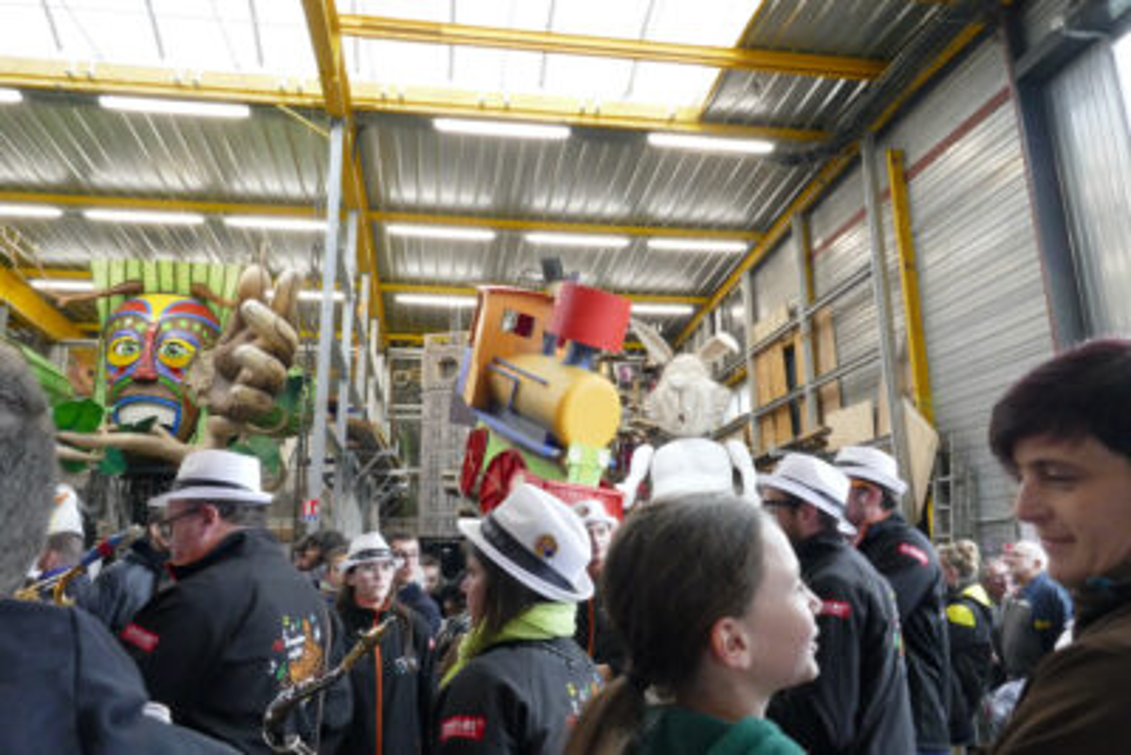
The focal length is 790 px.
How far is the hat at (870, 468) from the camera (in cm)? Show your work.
Opposite edges: (834, 457), (907, 486)
Physical size ≈ 26.8 cm
Size in the image = sqrt((907 - 834)^2 + (486 - 457)^2) = 79 px
Distance = focal length * physical size / size in the image = 790 * 26.8 / 79 = 268.0 cm
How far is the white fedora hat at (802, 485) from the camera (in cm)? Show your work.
Opposite edges: (760, 476), (856, 532)
Physical size ≈ 30.3 cm
Size in the image = sqrt((856 - 760)^2 + (532 - 476)^2) = 111 px
Distance = focal length * physical size / size in the image = 790 * 30.3 / 111 = 215.6 cm
